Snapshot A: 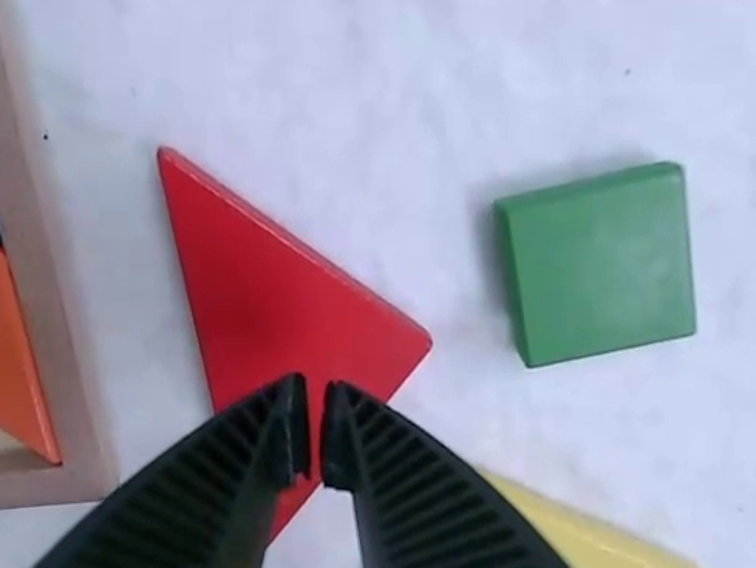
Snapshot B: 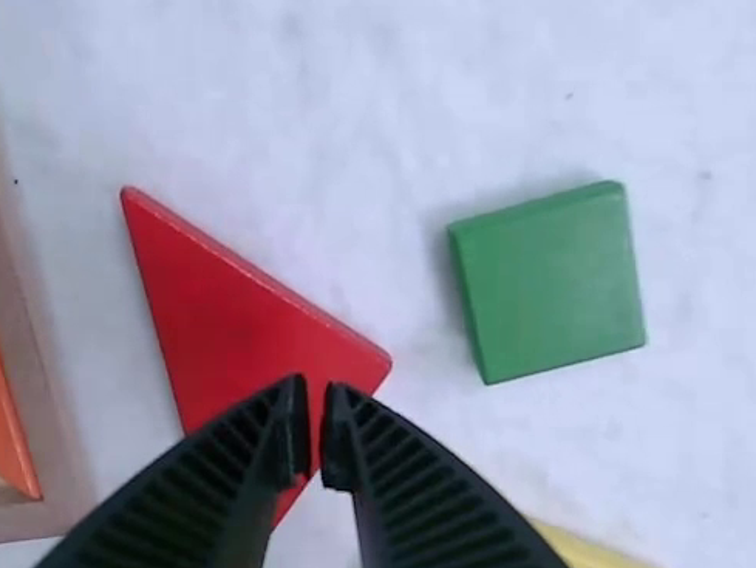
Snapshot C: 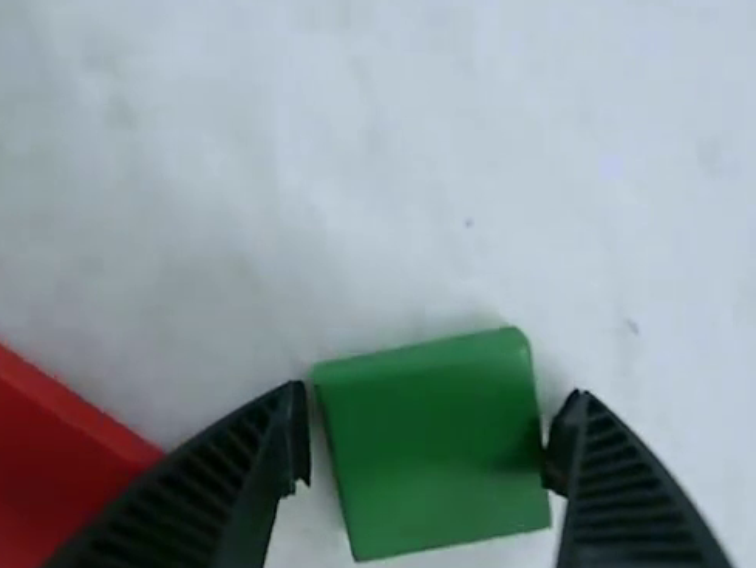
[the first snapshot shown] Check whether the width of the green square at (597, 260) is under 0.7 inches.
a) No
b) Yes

a) No

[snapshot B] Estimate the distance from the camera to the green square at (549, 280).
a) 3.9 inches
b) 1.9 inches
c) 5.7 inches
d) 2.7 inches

c) 5.7 inches

